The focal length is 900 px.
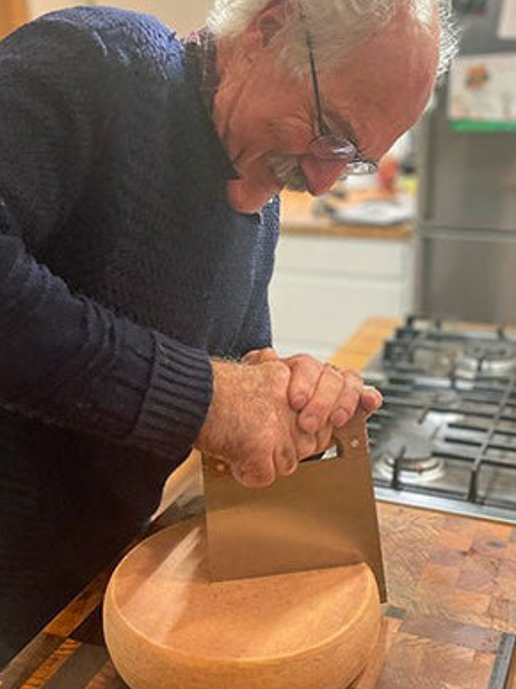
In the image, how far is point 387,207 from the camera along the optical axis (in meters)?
2.77

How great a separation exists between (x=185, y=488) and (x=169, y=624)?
1.22 ft

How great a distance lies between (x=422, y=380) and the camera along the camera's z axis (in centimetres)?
144

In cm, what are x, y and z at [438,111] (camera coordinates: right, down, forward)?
(47, -61, 243)

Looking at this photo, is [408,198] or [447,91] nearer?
[447,91]

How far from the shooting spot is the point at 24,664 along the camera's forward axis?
72cm

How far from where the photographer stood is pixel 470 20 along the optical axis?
231 cm

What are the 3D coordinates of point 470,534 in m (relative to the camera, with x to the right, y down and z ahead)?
(0.21, 0.19, 0.91)

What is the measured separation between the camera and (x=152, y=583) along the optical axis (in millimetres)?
734

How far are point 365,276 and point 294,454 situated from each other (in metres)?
2.00

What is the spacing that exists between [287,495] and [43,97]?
38cm

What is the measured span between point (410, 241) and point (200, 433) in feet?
6.39

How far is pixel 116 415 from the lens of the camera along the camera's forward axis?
72cm

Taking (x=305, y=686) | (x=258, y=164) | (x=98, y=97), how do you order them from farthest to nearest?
(x=258, y=164) → (x=98, y=97) → (x=305, y=686)

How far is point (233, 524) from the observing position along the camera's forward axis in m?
0.74

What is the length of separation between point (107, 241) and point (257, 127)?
18 centimetres

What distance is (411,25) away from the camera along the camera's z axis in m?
0.78

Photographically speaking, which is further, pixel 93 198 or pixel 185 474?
pixel 185 474

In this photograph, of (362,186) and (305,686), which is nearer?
(305,686)

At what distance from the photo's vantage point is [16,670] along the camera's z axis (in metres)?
0.72

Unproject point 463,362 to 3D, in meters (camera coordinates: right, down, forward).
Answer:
(0.34, 0.03, 1.51)

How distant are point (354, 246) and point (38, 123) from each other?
79.1 inches

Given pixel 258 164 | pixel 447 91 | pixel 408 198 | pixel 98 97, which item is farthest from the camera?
pixel 408 198
